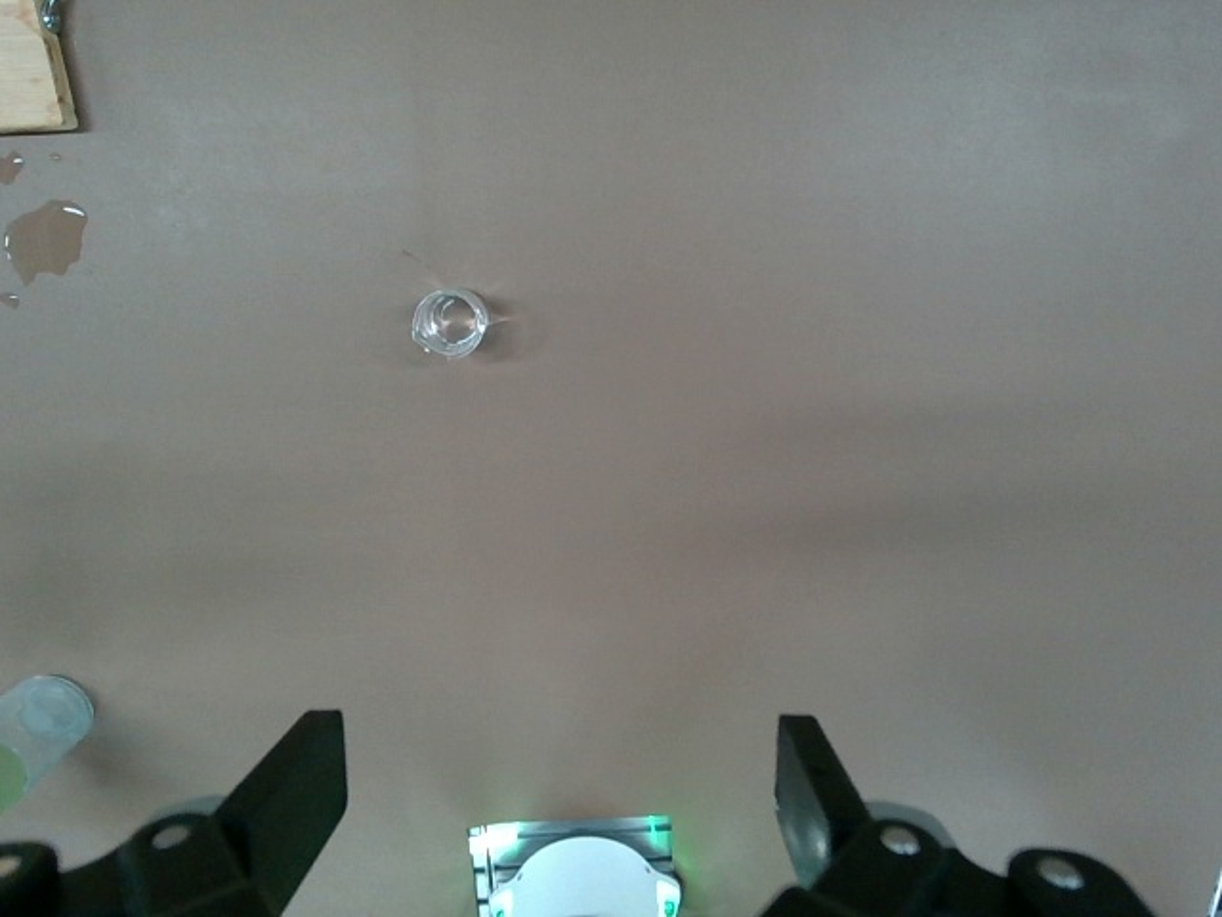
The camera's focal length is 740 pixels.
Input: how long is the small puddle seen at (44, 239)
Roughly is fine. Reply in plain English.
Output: 7 centimetres.
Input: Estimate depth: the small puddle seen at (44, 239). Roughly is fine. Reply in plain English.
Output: That's 55 centimetres.
